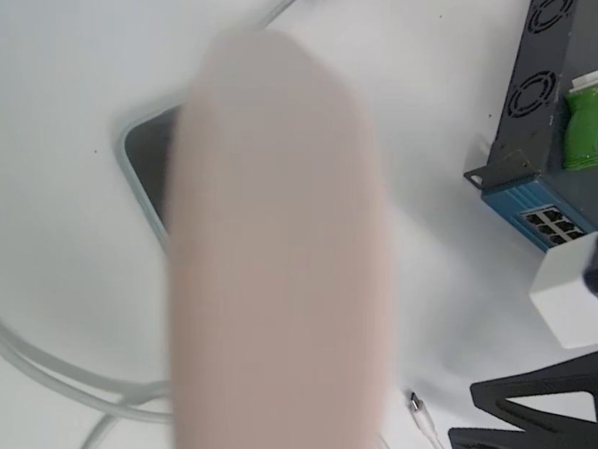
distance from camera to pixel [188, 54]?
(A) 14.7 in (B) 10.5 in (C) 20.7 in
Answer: B
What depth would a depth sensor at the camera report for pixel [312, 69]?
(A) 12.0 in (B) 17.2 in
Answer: A
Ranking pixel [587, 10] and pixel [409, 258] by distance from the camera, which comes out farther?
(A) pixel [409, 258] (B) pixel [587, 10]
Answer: B
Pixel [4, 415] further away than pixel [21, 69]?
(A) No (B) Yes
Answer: A
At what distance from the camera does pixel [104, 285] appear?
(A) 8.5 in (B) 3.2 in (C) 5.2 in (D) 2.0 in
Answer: A
